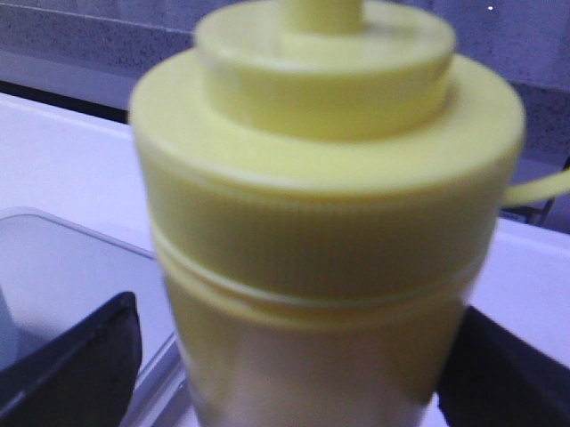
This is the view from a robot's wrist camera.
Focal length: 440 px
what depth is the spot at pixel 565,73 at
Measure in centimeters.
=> The depth is 26.0 centimeters.
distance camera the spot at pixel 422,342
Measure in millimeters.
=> Somewhere near 79 millimeters.
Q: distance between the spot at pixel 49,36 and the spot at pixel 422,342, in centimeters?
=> It comes to 42.0 centimeters.
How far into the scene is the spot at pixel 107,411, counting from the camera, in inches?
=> The depth is 3.7 inches.
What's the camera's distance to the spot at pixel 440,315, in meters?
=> Maybe 0.080 meters.
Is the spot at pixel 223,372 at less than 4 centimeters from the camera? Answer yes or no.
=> no
